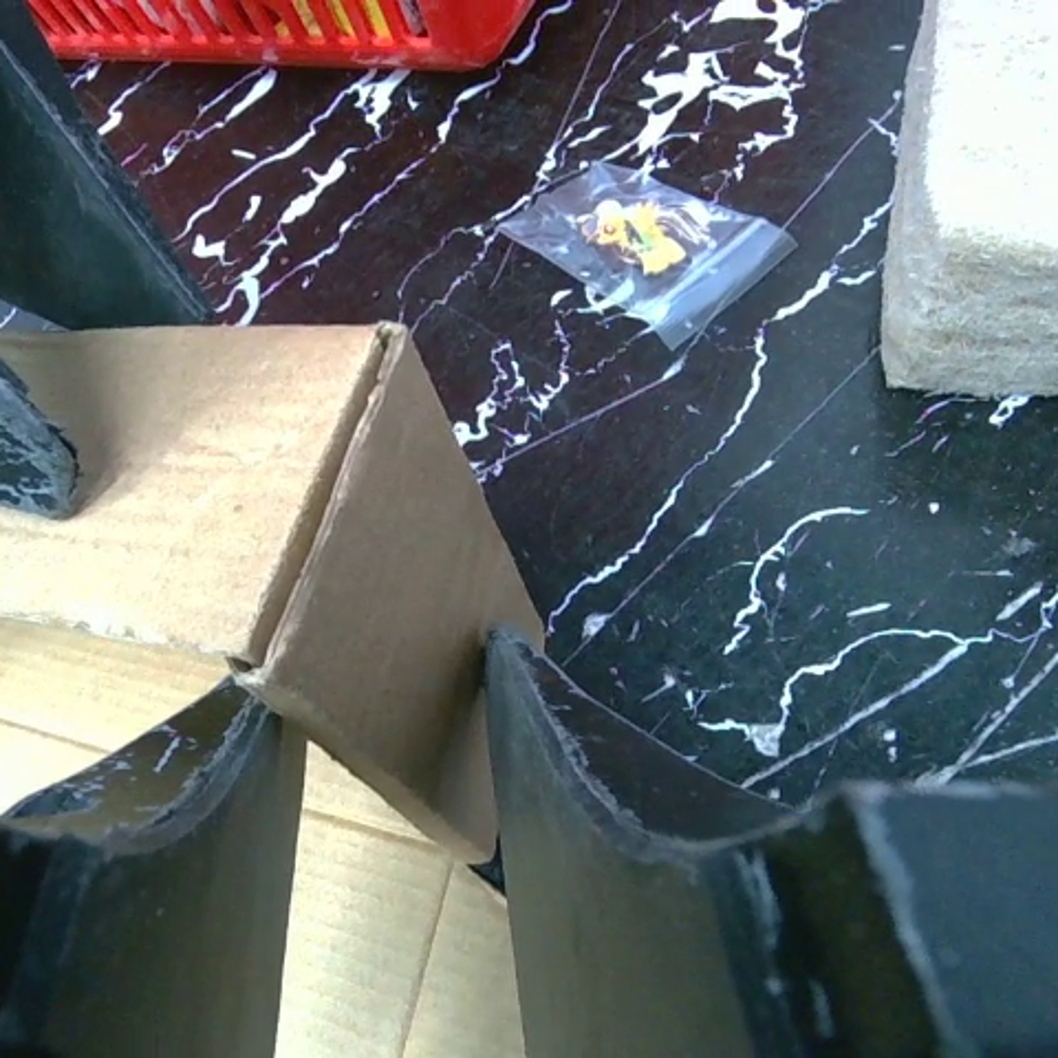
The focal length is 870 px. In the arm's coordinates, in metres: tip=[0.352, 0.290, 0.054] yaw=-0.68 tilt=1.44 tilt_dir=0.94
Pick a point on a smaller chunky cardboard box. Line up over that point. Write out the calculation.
Smaller chunky cardboard box: at (281, 523)
Spot straight below the gripper: (399, 650)
Gap right in the image ≈ 0.005 m, ignoring height (the point only appears left of the landing spot because of the viewpoint)
Gap up in the image ≈ -0.006 m, ignoring height (the point only appears above the landing spot because of the viewpoint)
Image right, in the arm's axes = (cos(yaw), sin(yaw)) = (cos(-0.68), sin(-0.68)) = (0.778, -0.629)
Image up, in the arm's axes = (-sin(yaw), cos(yaw)) = (0.629, 0.778)
Move = gap right × image right + gap up × image up = 0.005 × (0.778, -0.629) + (-0.006) × (0.629, 0.778) = (0.000, -0.008) m
Goal = tip + move = (0.352, 0.290) + (0.000, -0.008) = (0.352, 0.282) m
Length of the move = √(0.000² + (-0.008)²) = 0.008 m
Already lined up (within 0.02 m)? 0.008 < 0.02, so yes
